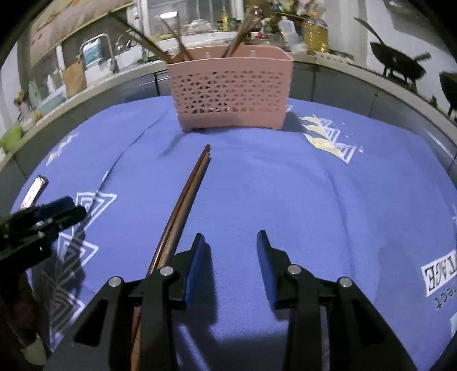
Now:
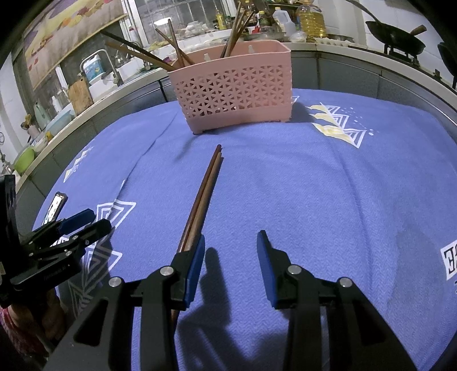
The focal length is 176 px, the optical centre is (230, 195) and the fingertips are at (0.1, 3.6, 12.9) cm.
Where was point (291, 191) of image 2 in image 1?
[279, 198]
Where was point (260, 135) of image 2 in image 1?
[251, 140]
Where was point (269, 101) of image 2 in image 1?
[264, 107]
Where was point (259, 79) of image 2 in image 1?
[257, 84]
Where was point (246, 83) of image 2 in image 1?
[243, 86]
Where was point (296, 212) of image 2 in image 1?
[283, 219]
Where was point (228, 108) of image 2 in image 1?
[221, 109]
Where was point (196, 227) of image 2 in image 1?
[177, 227]
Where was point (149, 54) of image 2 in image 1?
[152, 44]
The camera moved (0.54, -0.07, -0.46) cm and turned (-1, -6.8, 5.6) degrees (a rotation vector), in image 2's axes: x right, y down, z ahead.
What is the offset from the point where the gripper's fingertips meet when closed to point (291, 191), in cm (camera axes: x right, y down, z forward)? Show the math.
In image 1: (279, 198)
Lens distortion: too large to triangulate
Depth ~ 15.1 cm
Right of the camera ~ 5.5 cm
Down from the camera ~ -0.4 cm
From the fingertips = (right, down, depth) - fingertips = (5.5, -0.4, 15.1) - (0.1, 3.6, 12.9) = (5.4, -4.0, 2.2) cm
Between the fingers? no
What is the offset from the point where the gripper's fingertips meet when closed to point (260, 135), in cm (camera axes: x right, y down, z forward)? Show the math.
In image 1: (251, 140)
Lens distortion: small
Corrected for the turn = (251, 140) rotated by (1, 6.8, -5.6) degrees = (267, 133)
Parallax in x = 267 - 260 = 7 px, too small to triangulate
Depth ~ 21.3 cm
Right of the camera ~ 3.9 cm
Down from the camera ~ -7.6 cm
From the fingertips = (right, down, depth) - fingertips = (3.9, -7.6, 21.3) - (0.1, 3.6, 12.9) = (3.8, -11.2, 8.4) cm
Between the fingers? no
